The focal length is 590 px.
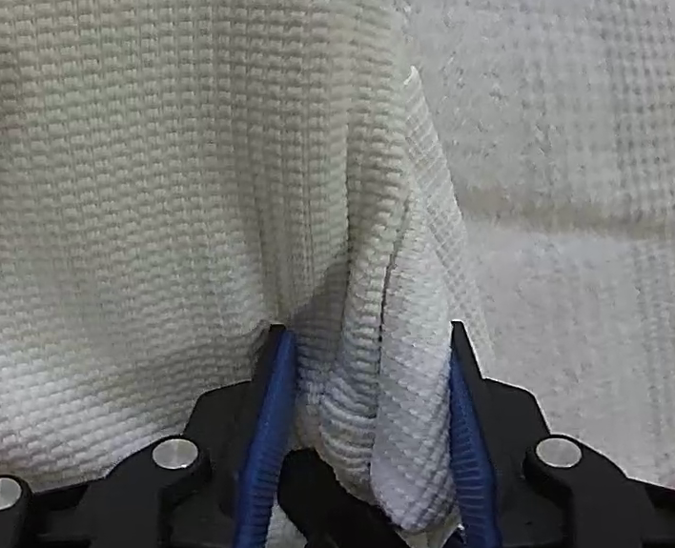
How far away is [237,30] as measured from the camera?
0.10m

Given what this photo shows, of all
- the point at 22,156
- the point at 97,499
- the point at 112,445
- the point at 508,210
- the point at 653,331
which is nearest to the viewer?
the point at 97,499

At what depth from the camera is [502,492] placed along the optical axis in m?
0.07

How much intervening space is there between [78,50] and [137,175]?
0.03m

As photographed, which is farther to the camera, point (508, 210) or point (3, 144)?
point (508, 210)

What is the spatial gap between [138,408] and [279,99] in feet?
0.24

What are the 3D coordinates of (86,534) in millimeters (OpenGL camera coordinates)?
(-35, -37, -70)

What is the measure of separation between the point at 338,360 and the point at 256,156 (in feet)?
0.15

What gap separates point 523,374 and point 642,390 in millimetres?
67

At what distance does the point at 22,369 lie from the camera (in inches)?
4.28

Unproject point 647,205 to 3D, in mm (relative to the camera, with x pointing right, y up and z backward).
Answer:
(130, 26, -220)

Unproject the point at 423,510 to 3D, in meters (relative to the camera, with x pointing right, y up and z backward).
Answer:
(0.016, -0.046, -0.106)

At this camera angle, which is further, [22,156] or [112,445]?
[112,445]

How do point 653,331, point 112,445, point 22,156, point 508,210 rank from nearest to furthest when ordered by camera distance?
point 22,156 < point 112,445 < point 508,210 < point 653,331

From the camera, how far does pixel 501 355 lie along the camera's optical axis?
199 mm

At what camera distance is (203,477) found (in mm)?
80

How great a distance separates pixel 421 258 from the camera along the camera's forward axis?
0.373 ft

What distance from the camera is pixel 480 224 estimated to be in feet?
0.64

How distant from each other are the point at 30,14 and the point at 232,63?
38mm

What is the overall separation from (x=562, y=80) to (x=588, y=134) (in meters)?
0.02

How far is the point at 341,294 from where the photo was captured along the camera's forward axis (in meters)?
0.12

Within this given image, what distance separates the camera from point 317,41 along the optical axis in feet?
0.32

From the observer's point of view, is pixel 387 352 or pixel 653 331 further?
pixel 653 331
